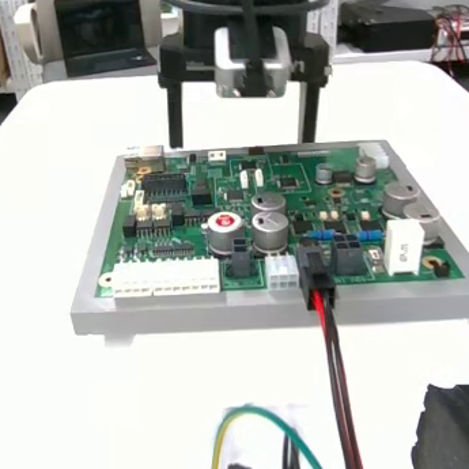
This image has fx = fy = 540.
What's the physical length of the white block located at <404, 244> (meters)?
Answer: 0.025 meters
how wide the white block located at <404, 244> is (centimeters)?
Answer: 1.6 centimeters
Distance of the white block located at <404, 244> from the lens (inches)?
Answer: 9.4 inches
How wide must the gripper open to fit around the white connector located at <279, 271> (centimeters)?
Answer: 1.5 centimeters
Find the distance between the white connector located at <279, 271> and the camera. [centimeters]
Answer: 25.0 centimeters
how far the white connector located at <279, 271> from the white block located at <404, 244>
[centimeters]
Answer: 5.8 centimeters
